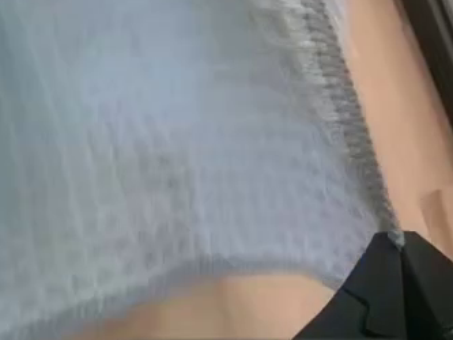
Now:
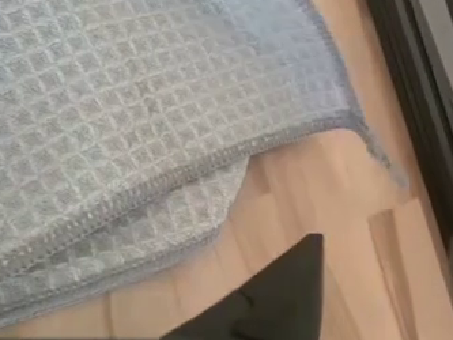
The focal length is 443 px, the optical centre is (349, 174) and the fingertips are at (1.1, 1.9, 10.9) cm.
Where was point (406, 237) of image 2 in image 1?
[451, 210]
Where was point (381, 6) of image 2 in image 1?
[420, 14]
